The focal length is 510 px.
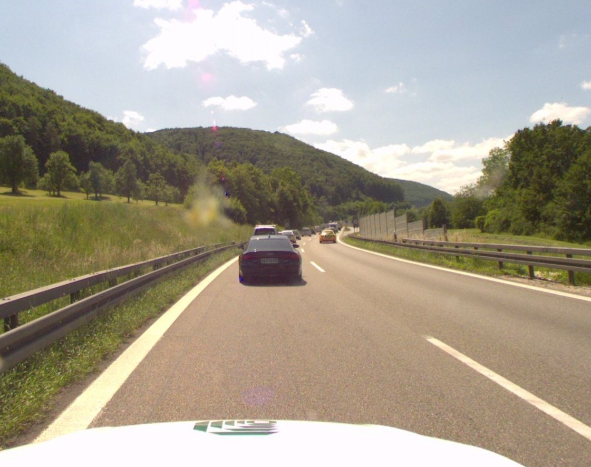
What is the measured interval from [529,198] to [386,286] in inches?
2328

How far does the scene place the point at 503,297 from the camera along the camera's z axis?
11.9 metres

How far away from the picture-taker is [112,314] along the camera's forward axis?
24.2 ft

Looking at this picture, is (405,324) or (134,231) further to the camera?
(134,231)

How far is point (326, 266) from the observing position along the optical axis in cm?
2180

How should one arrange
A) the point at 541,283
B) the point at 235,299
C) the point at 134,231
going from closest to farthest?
the point at 235,299, the point at 541,283, the point at 134,231

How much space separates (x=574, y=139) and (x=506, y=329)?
76.9 m

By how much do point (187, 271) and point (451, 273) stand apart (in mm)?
9187

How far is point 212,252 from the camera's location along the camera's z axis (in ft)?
75.6

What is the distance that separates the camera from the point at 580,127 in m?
74.2

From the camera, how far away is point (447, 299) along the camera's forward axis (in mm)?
11674

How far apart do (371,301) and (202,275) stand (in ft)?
24.6

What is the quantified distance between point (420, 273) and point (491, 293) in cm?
565

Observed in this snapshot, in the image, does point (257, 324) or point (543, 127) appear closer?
point (257, 324)

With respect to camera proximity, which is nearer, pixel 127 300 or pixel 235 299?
pixel 127 300

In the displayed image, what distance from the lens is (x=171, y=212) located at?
166ft

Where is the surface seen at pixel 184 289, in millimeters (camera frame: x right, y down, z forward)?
(-2892, 1418, 12851)

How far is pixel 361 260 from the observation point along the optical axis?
26403mm

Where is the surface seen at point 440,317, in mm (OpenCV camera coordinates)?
(2446, 1448, 9343)

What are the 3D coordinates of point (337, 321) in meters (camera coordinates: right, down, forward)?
(0.63, 1.44, 8.71)

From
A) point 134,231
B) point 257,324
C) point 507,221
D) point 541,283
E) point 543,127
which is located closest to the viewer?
point 257,324

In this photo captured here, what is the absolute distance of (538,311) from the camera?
996 cm

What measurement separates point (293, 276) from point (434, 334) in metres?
7.05
